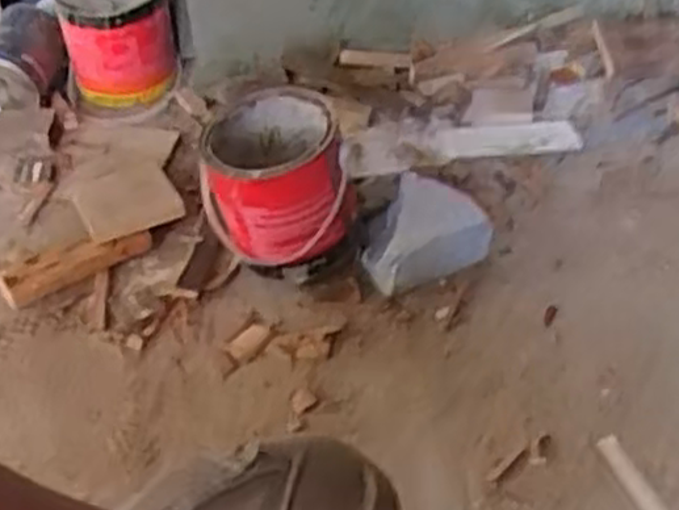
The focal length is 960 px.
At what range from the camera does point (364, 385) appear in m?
1.002

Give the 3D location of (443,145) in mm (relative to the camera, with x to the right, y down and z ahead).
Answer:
(135, -144, 1270)

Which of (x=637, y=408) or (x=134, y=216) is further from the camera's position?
(x=134, y=216)

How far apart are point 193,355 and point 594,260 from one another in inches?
18.53

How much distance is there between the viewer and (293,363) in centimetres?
101.6

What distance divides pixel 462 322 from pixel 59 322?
1.444ft

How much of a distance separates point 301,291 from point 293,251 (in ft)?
0.197

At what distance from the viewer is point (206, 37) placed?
137.4 cm

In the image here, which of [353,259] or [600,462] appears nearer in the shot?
[600,462]

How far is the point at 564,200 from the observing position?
3.956ft

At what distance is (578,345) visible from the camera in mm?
1032

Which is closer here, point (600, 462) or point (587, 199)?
point (600, 462)

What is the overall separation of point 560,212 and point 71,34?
672mm

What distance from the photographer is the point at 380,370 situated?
1.018 meters

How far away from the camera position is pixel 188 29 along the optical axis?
1348 millimetres

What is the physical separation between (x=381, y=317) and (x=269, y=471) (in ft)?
1.730

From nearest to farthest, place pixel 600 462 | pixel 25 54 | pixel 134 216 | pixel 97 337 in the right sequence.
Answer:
1. pixel 600 462
2. pixel 97 337
3. pixel 134 216
4. pixel 25 54

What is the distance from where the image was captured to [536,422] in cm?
95.8

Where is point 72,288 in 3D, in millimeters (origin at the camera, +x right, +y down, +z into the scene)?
(-301, 38, 1074)

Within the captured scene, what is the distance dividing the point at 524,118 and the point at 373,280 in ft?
1.192

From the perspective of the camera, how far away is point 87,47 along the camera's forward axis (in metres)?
1.267

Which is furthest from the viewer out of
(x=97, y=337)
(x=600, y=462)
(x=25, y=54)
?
(x=25, y=54)

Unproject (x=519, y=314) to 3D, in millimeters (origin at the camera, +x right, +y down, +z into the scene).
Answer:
(194, 64, 1056)
